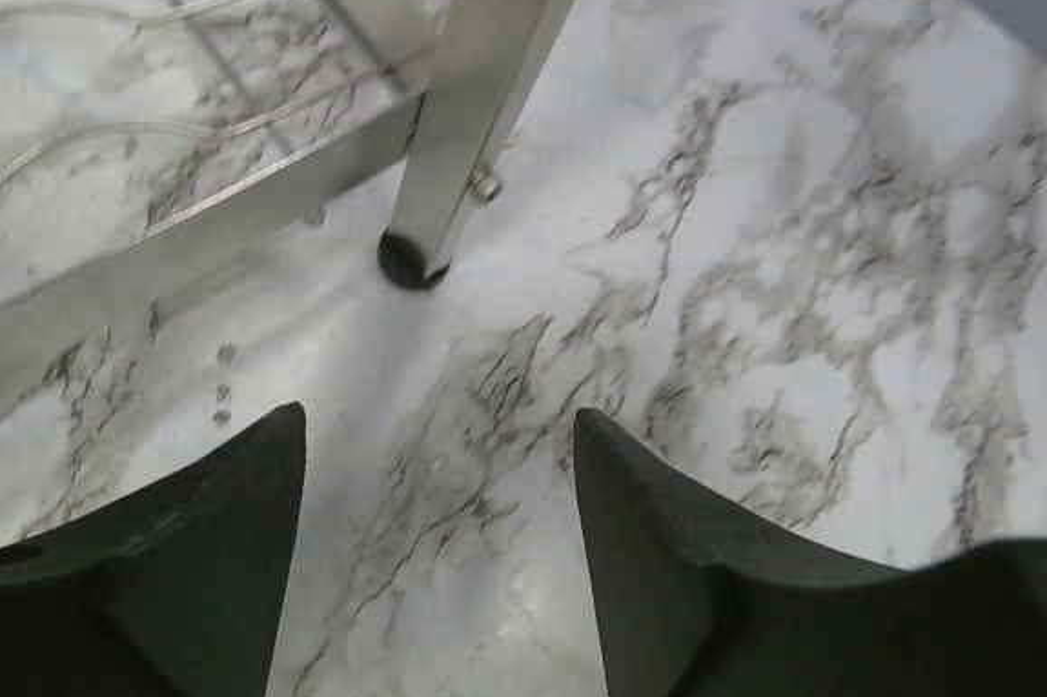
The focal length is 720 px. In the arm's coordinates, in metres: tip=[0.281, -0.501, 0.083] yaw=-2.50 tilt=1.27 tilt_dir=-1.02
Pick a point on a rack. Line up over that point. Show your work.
Rack: at (461, 80)
Going straight down, the gripper lands at: (389, 480)
Offset right in the picture ≈ -0.002 m
Offset up in the picture ≈ 0.065 m
Picture right, in the arm's axes = (cos(yaw), sin(yaw)) = (cos(-2.50), sin(-2.50)) = (-0.801, -0.598)
Picture up, in the arm's axes = (-sin(yaw), cos(yaw)) = (0.598, -0.801)
Move = offset right * picture right + offset up * picture up = -0.002 * (-0.801, -0.598) + 0.065 * (0.598, -0.801) = (0.040, -0.051) m
Goal = tip + move = (0.281, -0.501) + (0.040, -0.051) = (0.321, -0.552) m
Distance to move = sqrt(0.040^2 + (-0.051)^2) = 0.065 m
Lined up to begin with (within 0.02 m)? 0.065 >= 0.02, so no
